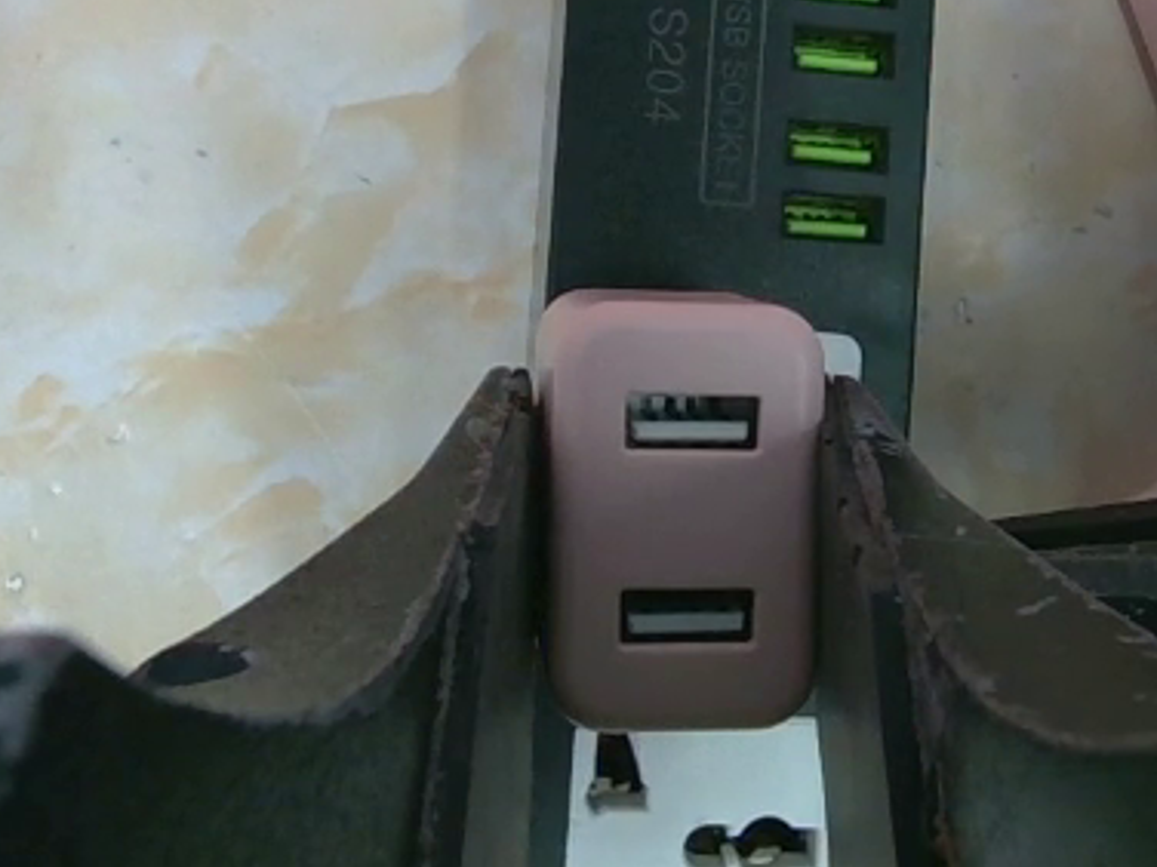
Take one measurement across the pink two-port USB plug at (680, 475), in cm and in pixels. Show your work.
Physical size ≈ 4.1 cm
Edges: (680, 293), (680, 730)
Size in pixels = 730 - 293 = 437 px
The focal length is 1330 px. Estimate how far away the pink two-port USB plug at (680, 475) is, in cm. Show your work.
Distance = focal length · physical size / size in pixels = 1330 · 4.1 / 437 = 12.5 cm
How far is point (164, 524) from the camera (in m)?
0.18
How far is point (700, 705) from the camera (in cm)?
12.3
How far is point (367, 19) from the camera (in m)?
0.19
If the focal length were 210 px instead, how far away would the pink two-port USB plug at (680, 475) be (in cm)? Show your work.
Distance = focal length · physical size / size in pixels = 210 · 4.1 / 437 = 2.0 cm
